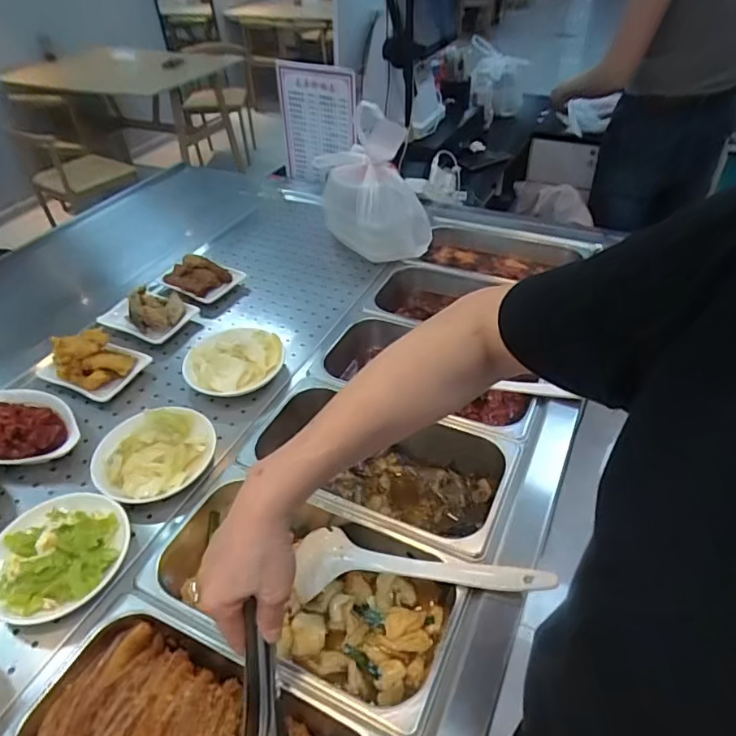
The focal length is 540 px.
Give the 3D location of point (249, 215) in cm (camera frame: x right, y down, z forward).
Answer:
(-26.5, -34.2, 121.0)

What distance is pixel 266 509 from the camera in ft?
1.301

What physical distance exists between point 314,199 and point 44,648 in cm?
102.9

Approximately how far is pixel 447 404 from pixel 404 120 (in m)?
1.109

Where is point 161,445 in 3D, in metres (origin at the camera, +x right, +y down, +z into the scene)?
(-0.250, 0.094, 0.654)

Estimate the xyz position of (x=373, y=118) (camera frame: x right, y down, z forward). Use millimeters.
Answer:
(9, -438, 947)

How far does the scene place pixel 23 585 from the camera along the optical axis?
53.6cm

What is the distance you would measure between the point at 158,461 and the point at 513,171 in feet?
5.018

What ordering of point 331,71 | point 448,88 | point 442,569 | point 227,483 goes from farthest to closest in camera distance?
point 448,88 > point 331,71 > point 227,483 > point 442,569

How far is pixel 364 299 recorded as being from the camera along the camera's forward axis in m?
0.949

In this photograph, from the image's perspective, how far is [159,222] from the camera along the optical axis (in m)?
1.267

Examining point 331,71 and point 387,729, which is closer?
point 387,729

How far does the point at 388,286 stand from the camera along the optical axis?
0.992 m

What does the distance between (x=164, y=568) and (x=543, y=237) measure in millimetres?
872

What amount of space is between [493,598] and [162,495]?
0.378 metres

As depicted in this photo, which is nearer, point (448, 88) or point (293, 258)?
point (293, 258)

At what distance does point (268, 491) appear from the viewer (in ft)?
1.306

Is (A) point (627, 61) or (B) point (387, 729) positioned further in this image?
(A) point (627, 61)

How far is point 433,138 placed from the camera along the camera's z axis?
4.854 feet

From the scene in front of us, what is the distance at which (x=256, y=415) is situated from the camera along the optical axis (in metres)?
0.735

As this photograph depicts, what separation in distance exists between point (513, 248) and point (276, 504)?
83.8cm

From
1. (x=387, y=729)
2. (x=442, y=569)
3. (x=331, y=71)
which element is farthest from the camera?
(x=331, y=71)

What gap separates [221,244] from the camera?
42.18 inches
